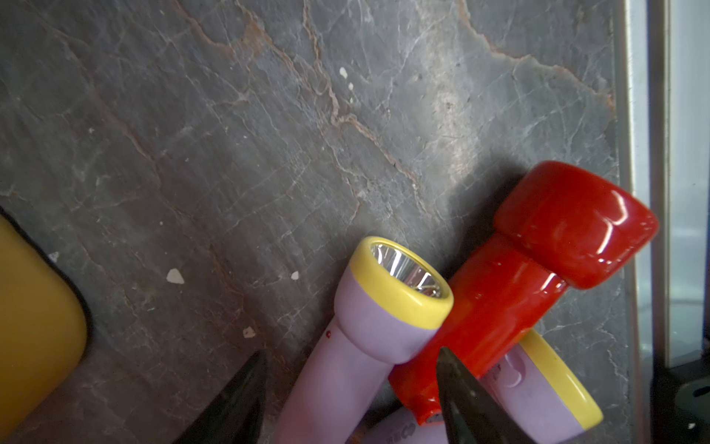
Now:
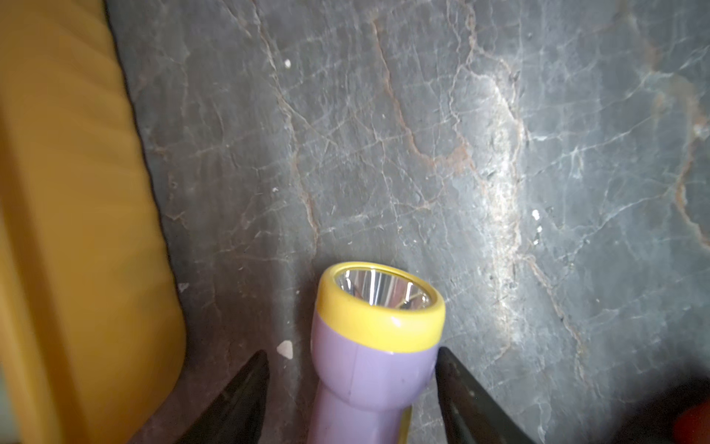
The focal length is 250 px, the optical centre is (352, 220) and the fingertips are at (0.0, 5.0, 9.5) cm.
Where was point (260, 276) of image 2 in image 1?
[120, 220]
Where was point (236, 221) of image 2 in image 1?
[70, 176]
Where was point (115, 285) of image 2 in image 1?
out of view
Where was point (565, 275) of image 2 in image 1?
[385, 124]
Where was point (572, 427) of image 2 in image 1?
[428, 252]
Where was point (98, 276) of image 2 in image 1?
out of view
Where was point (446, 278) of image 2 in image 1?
[286, 162]
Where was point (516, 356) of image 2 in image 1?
[367, 210]
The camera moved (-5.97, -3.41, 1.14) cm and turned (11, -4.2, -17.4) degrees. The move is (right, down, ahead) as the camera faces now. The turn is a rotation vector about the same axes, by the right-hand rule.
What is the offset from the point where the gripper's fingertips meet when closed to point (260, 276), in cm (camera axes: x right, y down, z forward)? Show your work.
Same point in image 1: (120, 220)
Lens distortion: small
Corrected for the turn = (120, 220) rotated by (-11, 4.2, 17.4) degrees = (156, 204)
Shift in x = 156 - 260 = -104 px
Pixels from centre = 156 - 352 = -196 px
Depth = (focal length · move right - pixels from centre · move ahead) / shift = (250 · (-5.97) - (-196) · 1.14) / (-104) = (-1492.5 - (-223.44)) / (-104) = -1269.06 / (-104) = 12.2 cm
Right of the camera = (x - centre x) · depth / focal length = (260 - 352) · 12.2 / 250 = -4.5 cm
Down from the camera = (y - centre y) · depth / focal length = (276 - 220) · 12.2 / 250 = 2.7 cm
Offset = (right, down, depth) - fingertips = (-4.5, 2.7, 12.2) - (0.0, 5.0, 9.5) = (-4.5, -2.3, 2.7) cm
Between the fingers? no
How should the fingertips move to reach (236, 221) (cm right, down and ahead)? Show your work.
Same point in image 1: (70, 176)
Lens distortion: small
Corrected for the turn = (70, 176) rotated by (-11, 4.2, 17.4) degrees = (135, 155)
Shift in x = 135 - 236 = -101 px
Pixels from centre = 135 - 352 = -217 px
Depth = (focal length · move right - pixels from centre · move ahead) / shift = (250 · (-5.97) - (-217) · 1.14) / (-101) = (-1492.5 - (-247.38)) / (-101) = -1245.12 / (-101) = 12.3 cm
Right of the camera = (x - centre x) · depth / focal length = (236 - 352) · 12.3 / 250 = -5.7 cm
Down from the camera = (y - centre y) · depth / focal length = (221 - 220) · 12.3 / 250 = 0.0 cm
Offset = (right, down, depth) - fingertips = (-5.7, 0.0, 12.3) - (0.0, 5.0, 9.5) = (-5.7, -5.0, 2.8) cm
Between the fingers? no
